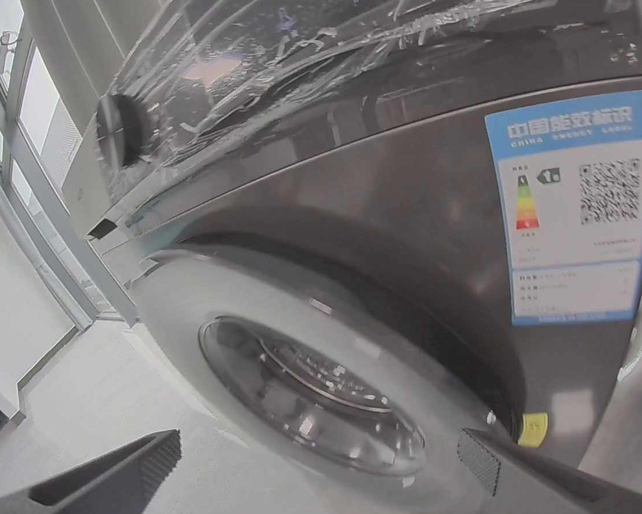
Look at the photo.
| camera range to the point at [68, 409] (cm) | 152 |
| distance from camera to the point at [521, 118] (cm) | 10 |
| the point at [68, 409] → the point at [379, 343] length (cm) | 247 |
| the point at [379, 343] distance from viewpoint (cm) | 15 |
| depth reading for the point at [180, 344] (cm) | 36 |
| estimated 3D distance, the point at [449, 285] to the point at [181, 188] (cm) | 19 |
